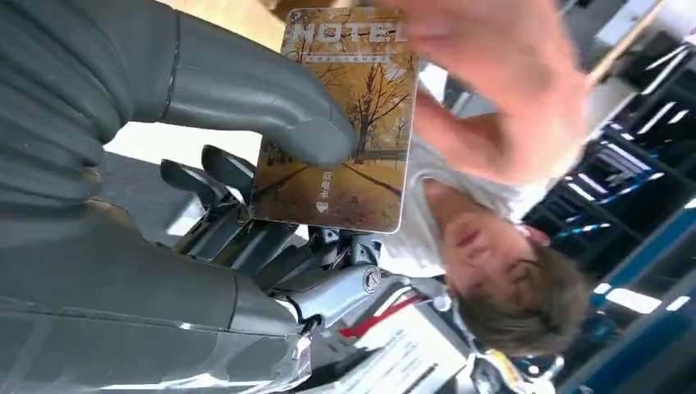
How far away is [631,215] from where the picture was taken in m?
4.591

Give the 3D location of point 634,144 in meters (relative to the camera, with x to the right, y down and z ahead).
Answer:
(3.834, -0.747, 4.704)

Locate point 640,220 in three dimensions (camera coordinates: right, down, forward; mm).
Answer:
(3765, 266, 4528)

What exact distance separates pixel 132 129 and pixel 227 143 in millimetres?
131

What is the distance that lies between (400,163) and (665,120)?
6.032 metres

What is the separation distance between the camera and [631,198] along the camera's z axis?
15.111ft

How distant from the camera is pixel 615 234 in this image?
4.594 metres

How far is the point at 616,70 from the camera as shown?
2.261m

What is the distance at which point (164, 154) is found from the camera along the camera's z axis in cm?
42.7

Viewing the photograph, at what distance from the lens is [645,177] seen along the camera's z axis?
4535mm

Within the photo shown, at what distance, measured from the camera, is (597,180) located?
4.866m

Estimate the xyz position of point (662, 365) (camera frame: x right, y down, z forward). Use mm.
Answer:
(2334, 1233, 2617)

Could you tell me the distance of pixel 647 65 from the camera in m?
2.246

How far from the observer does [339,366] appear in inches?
49.36
